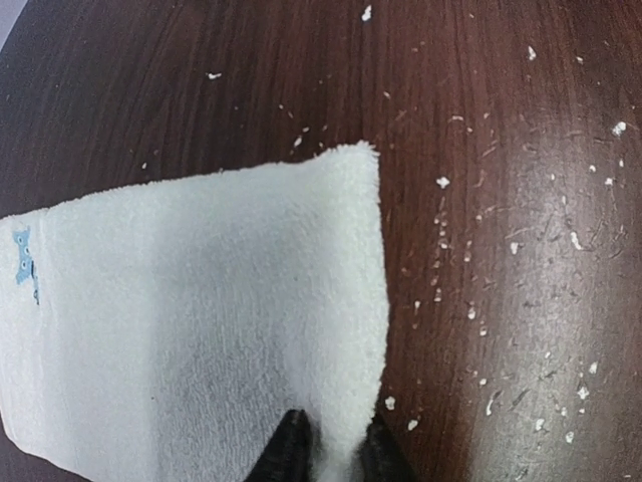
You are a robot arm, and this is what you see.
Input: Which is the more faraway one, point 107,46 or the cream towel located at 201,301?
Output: point 107,46
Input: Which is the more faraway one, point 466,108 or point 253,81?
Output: point 253,81
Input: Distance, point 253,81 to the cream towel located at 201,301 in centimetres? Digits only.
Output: 8.6
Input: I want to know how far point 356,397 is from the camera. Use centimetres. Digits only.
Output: 9.3
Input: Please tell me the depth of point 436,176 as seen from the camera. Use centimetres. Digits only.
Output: 9.8
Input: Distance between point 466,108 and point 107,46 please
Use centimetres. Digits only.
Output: 21.3
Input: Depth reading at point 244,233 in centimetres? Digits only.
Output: 10.9
